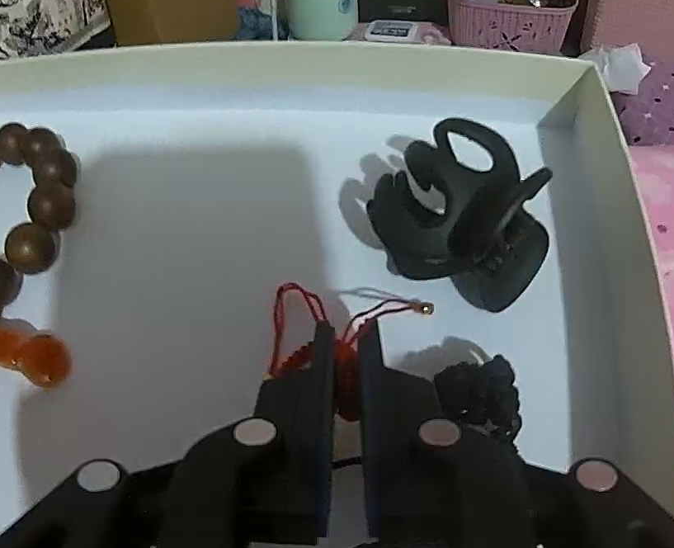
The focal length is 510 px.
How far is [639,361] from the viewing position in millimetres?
116

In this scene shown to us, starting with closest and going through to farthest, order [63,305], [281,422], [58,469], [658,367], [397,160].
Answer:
[281,422]
[658,367]
[58,469]
[63,305]
[397,160]

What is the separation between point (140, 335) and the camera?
0.155 m

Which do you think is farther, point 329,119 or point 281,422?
point 329,119

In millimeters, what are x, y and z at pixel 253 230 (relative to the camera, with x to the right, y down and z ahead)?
(-29, -15, 173)

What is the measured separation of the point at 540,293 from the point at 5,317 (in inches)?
7.39

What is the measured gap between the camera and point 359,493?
0.417ft

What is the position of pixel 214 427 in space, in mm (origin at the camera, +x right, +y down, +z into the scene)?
(-35, 45, 139)

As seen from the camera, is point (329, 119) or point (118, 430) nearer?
point (118, 430)

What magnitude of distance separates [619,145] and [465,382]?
8.8cm

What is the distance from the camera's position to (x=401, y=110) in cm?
19.1

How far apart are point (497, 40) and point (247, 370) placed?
67.6cm

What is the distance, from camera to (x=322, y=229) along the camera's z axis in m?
0.171

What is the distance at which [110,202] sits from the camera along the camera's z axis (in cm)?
18.4

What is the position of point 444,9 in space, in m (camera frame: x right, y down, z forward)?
(0.172, -0.414, 0.715)

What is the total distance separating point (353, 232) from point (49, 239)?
11.0cm

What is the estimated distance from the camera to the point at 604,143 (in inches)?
5.82

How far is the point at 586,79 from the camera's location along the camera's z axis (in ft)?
0.528

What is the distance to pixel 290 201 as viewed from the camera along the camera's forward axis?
178 millimetres

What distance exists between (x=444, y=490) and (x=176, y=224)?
13.9 centimetres

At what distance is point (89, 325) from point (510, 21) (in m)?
0.682

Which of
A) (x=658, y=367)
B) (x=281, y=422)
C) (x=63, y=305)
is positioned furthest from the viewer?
(x=63, y=305)

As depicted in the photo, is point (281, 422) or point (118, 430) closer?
point (281, 422)
